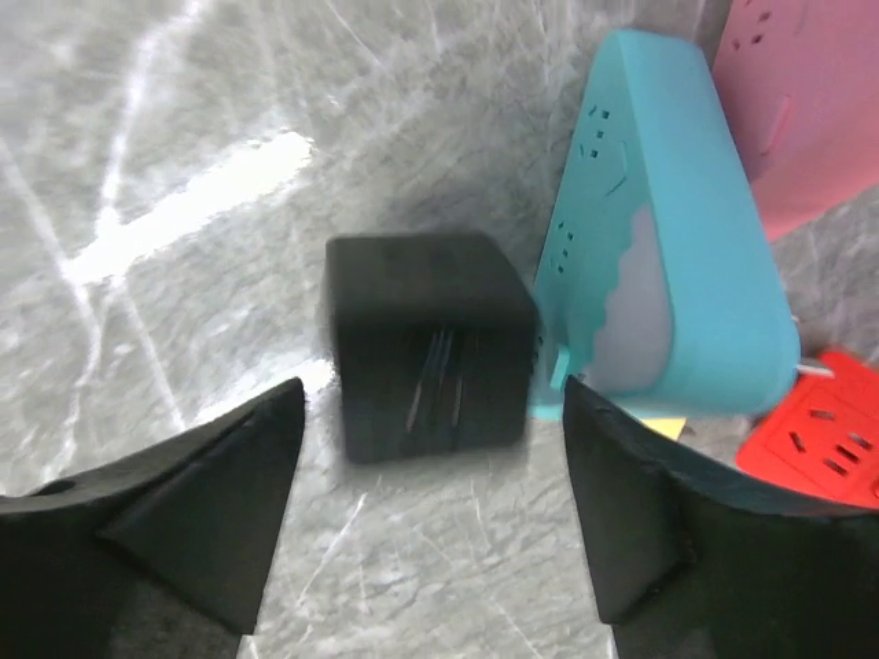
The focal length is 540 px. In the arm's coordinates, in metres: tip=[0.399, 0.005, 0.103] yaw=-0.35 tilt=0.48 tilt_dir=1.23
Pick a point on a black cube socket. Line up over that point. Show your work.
Black cube socket: pixel (431, 309)
Where the gripper would land: (431, 386)
Gap right in the picture ≈ 0.001 m
Gap up in the picture ≈ 0.023 m
Picture right, in the arm's axes = (cos(yaw), sin(yaw)) = (cos(-0.35), sin(-0.35)) = (0.939, -0.343)
Picture up, in the arm's axes = (-sin(yaw), cos(yaw)) = (0.343, 0.939)
Move = gap right × picture right + gap up × picture up = 0.001 × (0.939, -0.343) + 0.023 × (0.343, 0.939) = (0.009, 0.021) m
Target = tip + move = (0.399, 0.005) + (0.009, 0.021) = (0.408, 0.026) m
Distance to move = √(0.009² + 0.021²) = 0.023 m
Lined up already (within 0.02 m)? 0.023 ≥ 0.02, so no
